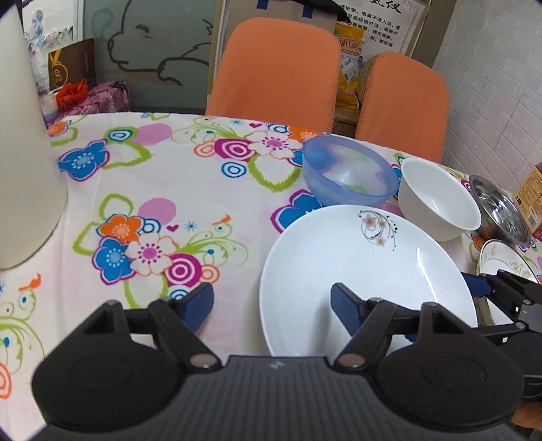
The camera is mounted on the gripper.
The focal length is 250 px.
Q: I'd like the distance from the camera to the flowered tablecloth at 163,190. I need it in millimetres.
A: about 219 mm
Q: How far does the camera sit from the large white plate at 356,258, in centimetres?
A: about 20.4 cm
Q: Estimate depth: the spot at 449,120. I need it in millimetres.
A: about 878 mm
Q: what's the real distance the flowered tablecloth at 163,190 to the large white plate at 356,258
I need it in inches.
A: about 7.3 in
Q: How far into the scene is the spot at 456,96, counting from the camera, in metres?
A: about 0.812 m
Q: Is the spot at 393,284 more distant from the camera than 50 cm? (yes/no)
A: no
